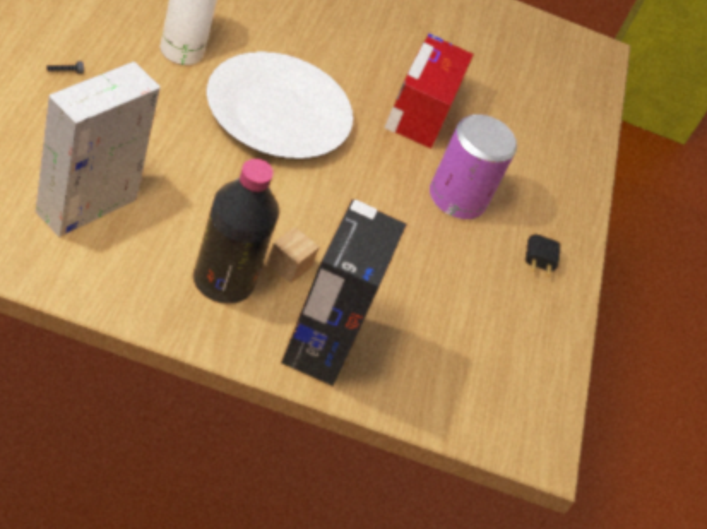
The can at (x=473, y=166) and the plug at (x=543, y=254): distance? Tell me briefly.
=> My estimate is 0.14 metres.
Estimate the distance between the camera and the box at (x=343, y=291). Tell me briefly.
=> I'd estimate 1.13 metres.
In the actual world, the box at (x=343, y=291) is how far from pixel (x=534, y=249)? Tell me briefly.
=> Around 0.36 metres.
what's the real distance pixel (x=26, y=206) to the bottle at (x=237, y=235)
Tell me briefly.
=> Straight line: 0.25 metres.
